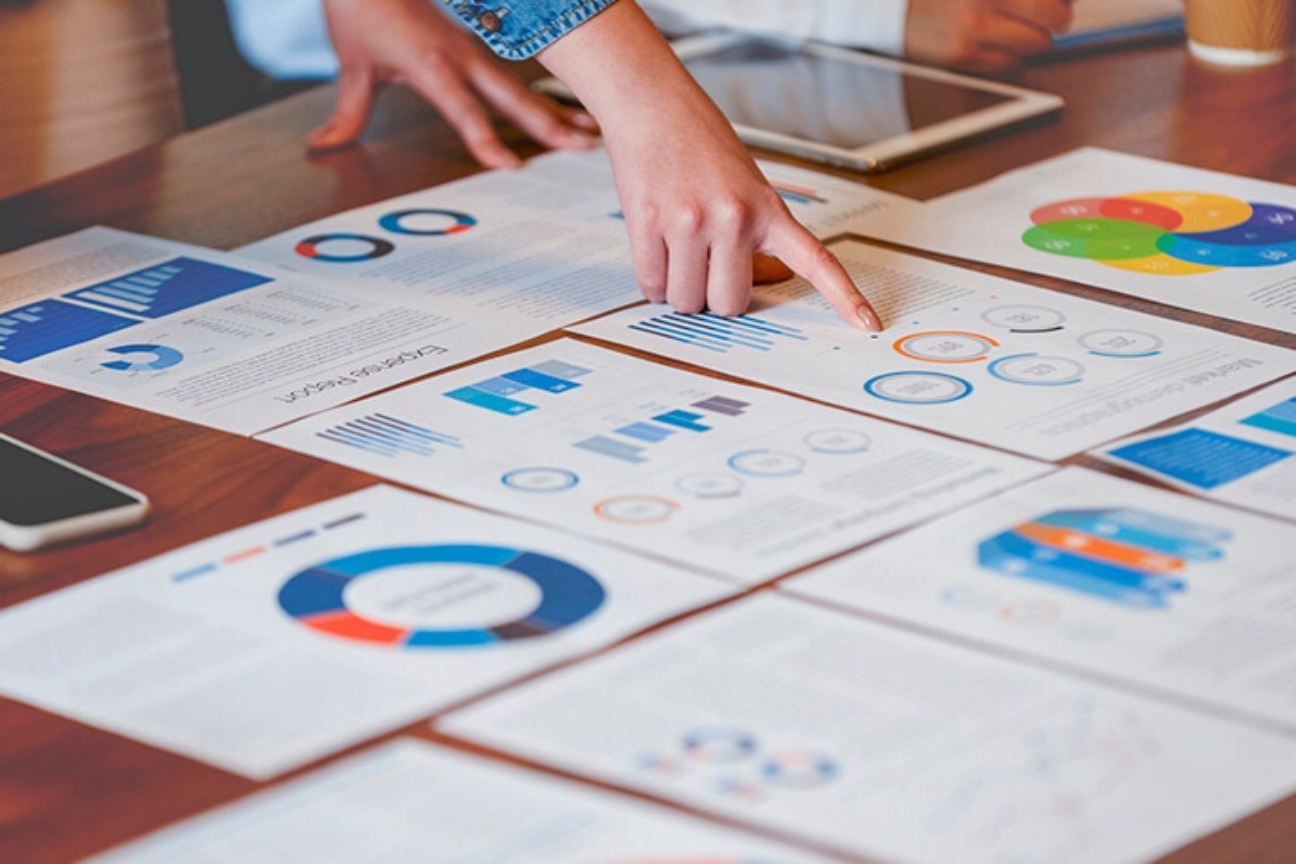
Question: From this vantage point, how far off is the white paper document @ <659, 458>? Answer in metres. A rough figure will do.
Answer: 1.4

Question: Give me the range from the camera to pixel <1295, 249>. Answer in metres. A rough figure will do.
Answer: 1.6

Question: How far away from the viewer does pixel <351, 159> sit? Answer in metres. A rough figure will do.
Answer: 1.8

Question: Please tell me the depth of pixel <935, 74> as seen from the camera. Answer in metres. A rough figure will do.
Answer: 2.0

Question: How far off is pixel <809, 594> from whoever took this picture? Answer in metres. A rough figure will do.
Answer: 1.3

